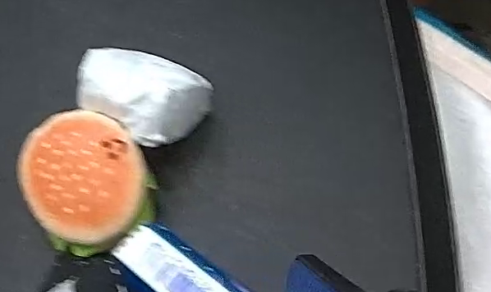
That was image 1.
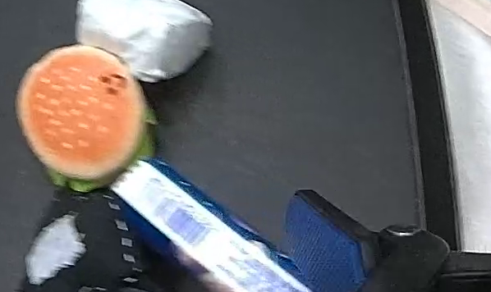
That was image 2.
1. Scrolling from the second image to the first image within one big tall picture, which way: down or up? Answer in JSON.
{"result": "up"}
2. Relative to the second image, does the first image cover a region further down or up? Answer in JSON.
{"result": "up"}
